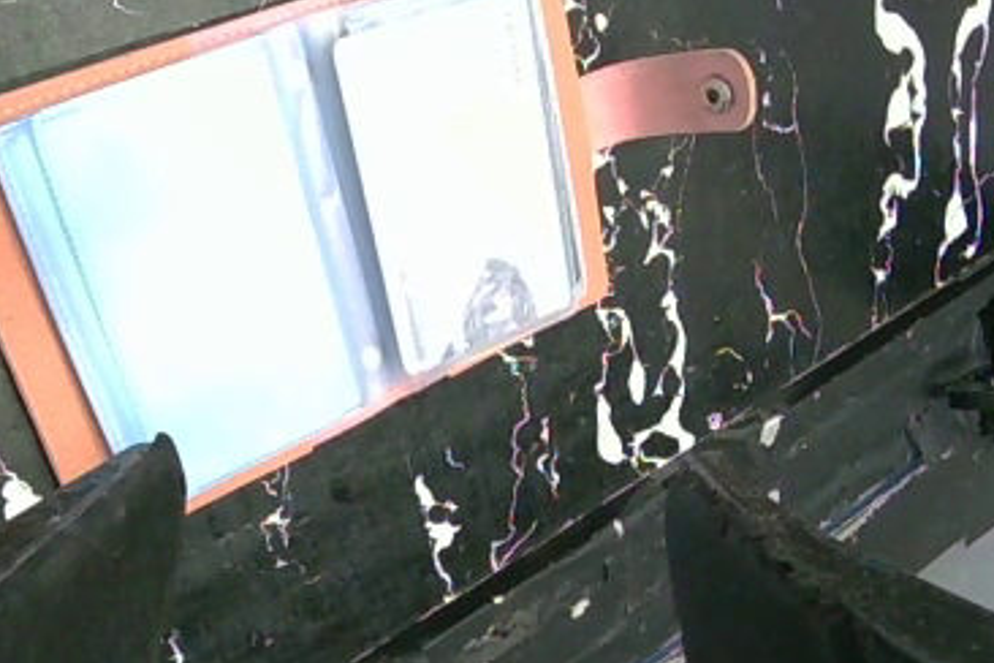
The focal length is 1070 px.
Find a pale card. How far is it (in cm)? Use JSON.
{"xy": [452, 186], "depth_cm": 26.4}
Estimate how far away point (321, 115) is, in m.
0.242
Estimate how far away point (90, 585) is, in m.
0.110
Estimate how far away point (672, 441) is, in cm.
34.9
